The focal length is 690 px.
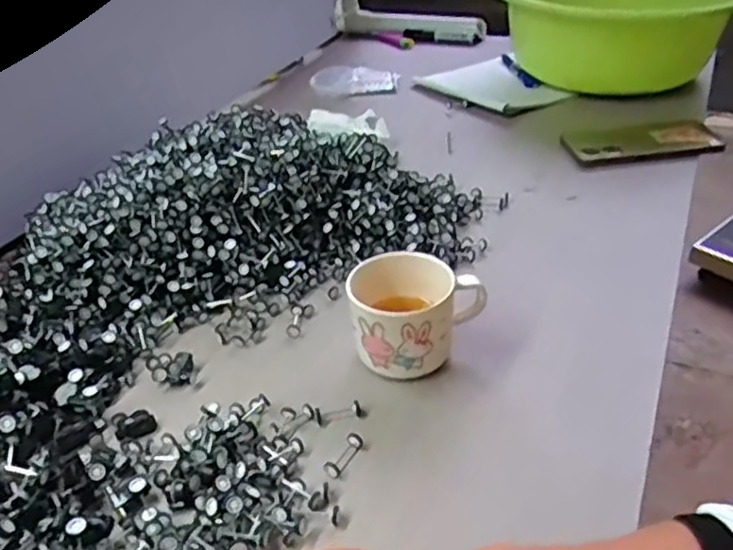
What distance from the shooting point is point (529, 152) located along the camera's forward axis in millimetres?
752

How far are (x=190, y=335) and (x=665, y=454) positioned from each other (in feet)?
3.456

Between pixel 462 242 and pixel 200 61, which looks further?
pixel 200 61

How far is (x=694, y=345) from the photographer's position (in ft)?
4.867

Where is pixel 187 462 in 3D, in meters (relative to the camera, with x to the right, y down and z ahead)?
(-0.106, 0.111, 0.407)

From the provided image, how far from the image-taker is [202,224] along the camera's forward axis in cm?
56.8

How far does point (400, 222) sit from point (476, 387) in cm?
18.1

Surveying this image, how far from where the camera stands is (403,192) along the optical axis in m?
0.625

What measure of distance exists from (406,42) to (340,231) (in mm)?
577

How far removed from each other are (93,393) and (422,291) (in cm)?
23.6

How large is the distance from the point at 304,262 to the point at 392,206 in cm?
9.2

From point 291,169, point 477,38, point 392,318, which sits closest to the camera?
point 392,318

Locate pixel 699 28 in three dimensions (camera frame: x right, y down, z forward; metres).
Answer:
(0.365, -0.270, 0.754)

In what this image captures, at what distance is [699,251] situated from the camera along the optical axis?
64.96 inches

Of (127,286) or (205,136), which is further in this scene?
(205,136)

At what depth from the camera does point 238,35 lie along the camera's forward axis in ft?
3.588

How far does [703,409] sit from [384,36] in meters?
0.923

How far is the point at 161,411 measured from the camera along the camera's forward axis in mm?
472

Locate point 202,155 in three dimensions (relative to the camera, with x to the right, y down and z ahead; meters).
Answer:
(-0.142, -0.103, 0.593)

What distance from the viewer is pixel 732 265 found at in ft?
5.282

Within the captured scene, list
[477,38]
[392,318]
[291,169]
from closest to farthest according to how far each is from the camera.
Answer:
[392,318] → [291,169] → [477,38]

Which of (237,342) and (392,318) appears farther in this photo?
(237,342)

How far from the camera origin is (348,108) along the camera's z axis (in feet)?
2.991
